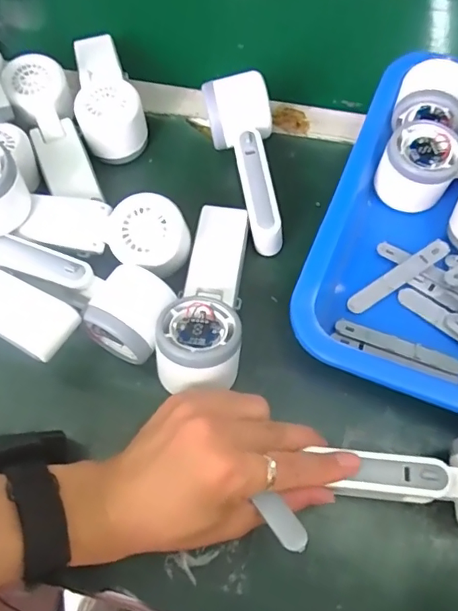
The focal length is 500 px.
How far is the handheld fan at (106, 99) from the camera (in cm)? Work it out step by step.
Edge pixels: (87, 38), (124, 163)
Physical size ≈ 12.3 cm
Size in the image = √((124 - 87)² + (163 - 38)²) = 130 px
Distance from the camera = focal length × physical size / size in the image = 500 × 12.3 / 130 = 47.3 cm
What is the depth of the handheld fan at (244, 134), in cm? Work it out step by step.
Edge pixels: (232, 75), (271, 256)
Physical size ≈ 15.6 cm
Size in the image = √((271 - 232)² + (256 - 75)²) = 185 px
Distance from the camera = focal length × physical size / size in the image = 500 × 15.6 / 185 = 42.2 cm
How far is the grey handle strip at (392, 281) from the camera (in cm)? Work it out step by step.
Edge pixels: (348, 310), (447, 243)
Physical size ≈ 9.4 cm
Size in the image = √((447 - 348)² + (310 - 243)²) = 120 px
Distance from the camera = focal length × physical size / size in the image = 500 × 9.4 / 120 = 39.2 cm
